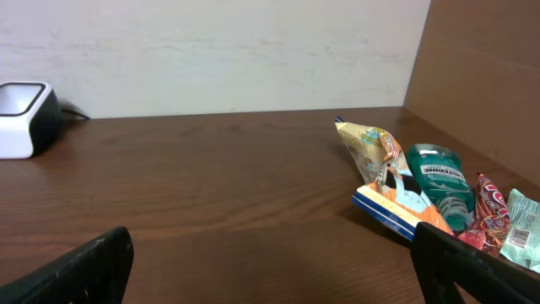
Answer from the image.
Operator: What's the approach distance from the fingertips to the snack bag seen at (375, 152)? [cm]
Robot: ~25.6 cm
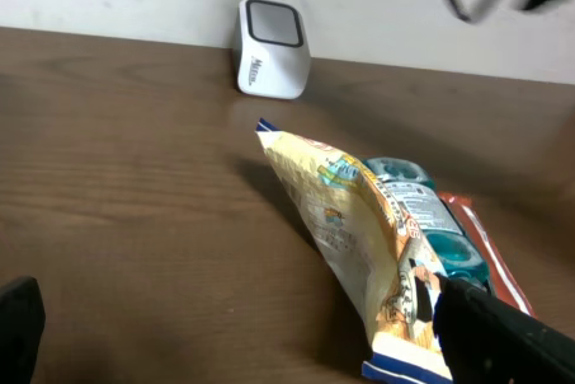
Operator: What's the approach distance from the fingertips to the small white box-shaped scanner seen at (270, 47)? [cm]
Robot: ~43.2 cm
